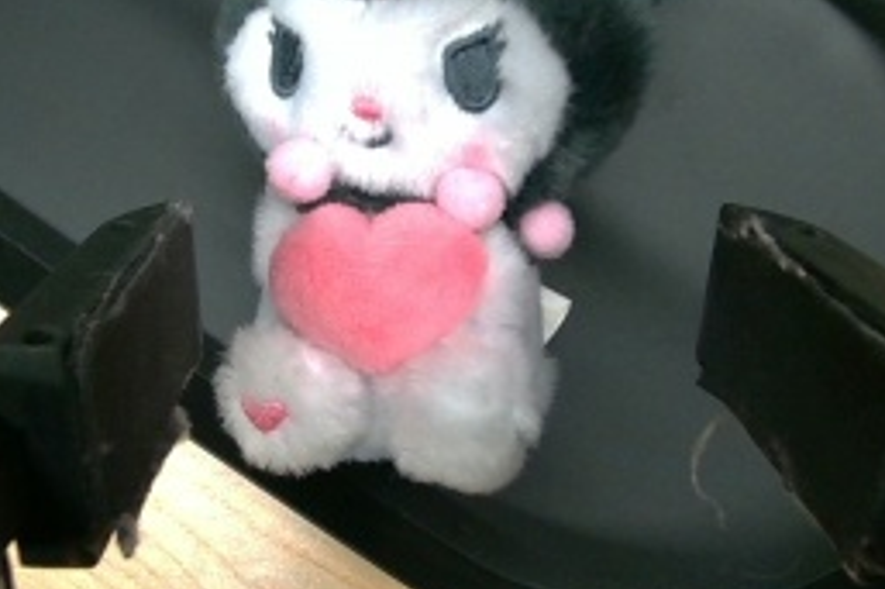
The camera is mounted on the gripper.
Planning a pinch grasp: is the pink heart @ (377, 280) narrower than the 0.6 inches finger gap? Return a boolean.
false
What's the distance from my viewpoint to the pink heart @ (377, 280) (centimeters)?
about 10.8 centimeters
